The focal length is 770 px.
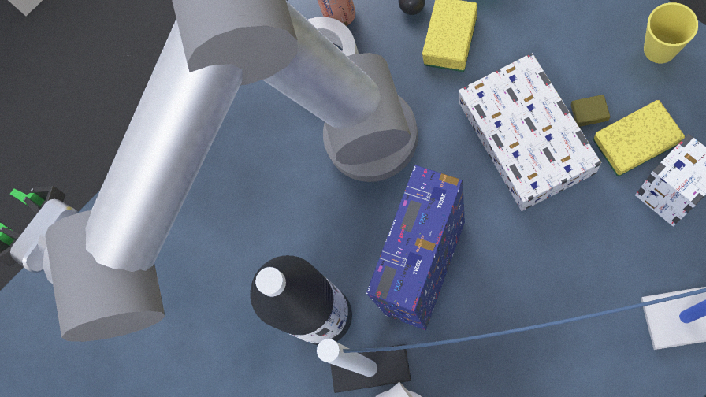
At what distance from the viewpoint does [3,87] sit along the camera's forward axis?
2252 mm

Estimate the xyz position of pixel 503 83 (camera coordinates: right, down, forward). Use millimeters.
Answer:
(223, -170, 1132)

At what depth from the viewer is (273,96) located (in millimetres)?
1241

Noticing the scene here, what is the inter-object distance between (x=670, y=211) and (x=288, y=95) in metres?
0.552

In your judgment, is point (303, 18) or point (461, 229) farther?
point (461, 229)

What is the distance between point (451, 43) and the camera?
117.4cm

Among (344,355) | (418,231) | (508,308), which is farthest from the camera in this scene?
(508,308)

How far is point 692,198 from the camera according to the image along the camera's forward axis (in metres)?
0.981

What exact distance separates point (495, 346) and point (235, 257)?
1.344ft

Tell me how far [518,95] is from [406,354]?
0.409m

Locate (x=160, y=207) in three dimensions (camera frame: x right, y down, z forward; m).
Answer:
(-0.200, 0.009, 0.797)

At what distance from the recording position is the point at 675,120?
3.710 feet

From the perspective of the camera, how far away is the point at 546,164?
3.573 ft

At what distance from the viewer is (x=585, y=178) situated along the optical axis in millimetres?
1122

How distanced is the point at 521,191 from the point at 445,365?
269 millimetres

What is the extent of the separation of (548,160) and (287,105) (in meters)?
0.420

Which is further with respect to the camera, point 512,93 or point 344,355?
point 512,93

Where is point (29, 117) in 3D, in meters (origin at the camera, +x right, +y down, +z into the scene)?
(-0.933, -0.233, 2.211)

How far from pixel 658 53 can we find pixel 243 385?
779mm

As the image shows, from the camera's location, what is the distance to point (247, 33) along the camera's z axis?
0.706m

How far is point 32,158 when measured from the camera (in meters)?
2.174

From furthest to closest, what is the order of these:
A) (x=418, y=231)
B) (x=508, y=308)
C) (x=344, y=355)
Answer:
1. (x=508, y=308)
2. (x=418, y=231)
3. (x=344, y=355)

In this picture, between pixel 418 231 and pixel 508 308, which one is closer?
pixel 418 231
